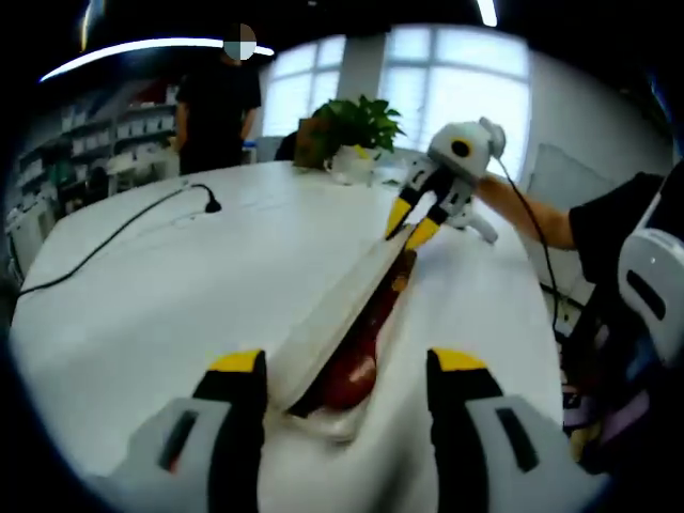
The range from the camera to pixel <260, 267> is 24.8 cm.
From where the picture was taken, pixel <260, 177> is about 70.4 cm away.
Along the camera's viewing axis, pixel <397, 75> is 199.8 cm out.
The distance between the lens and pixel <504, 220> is 72.4 cm.
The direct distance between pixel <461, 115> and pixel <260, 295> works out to 256.2 cm.
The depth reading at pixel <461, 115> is 183.0 cm.
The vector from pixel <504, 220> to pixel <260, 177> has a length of 93.4 cm.
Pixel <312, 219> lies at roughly 40.2 cm from the camera.
